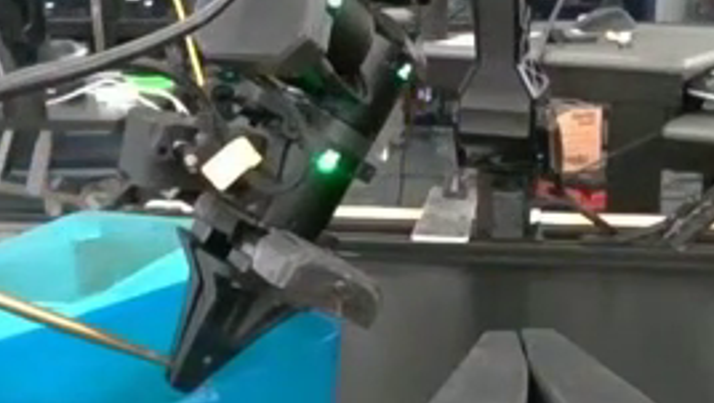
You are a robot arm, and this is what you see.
camera depth of point 110,153	311.5 cm
point 643,148 depth estimate	111.1 cm
range point 137,340 to point 129,25	337.3 cm
point 129,25 compared to point 646,121, nearer	Point 646,121
point 686,342 observed depth	57.3 cm
depth reading for point 65,108	224.1 cm
point 137,340 distance to camera	50.8 cm
